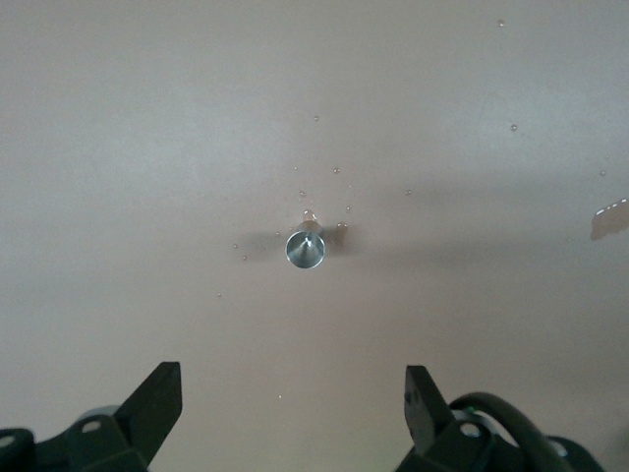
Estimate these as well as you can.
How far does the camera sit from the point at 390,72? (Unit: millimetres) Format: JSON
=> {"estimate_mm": 535}
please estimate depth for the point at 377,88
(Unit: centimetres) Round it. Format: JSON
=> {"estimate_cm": 54}
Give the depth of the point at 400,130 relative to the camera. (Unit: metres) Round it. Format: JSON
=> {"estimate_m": 0.55}
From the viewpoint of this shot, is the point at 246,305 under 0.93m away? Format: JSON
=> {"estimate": true}
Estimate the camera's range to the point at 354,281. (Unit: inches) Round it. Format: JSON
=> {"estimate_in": 23}
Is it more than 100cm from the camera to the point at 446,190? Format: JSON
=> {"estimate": false}
